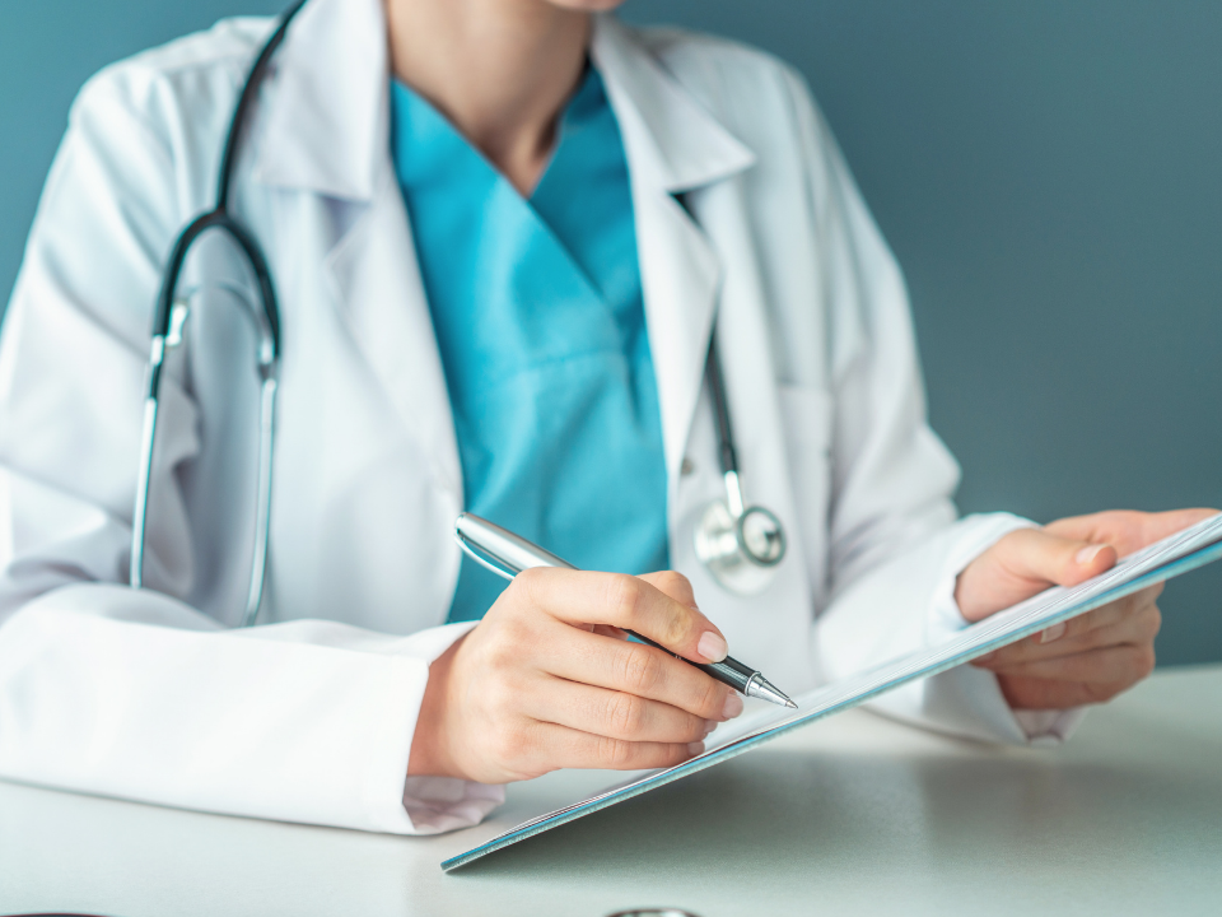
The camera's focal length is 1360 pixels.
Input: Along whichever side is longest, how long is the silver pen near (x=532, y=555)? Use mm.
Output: 137
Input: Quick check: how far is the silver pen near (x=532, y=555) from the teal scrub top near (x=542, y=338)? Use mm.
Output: 215
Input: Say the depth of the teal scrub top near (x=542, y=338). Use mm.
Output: 670
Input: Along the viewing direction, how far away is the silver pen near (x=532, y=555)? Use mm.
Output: 476
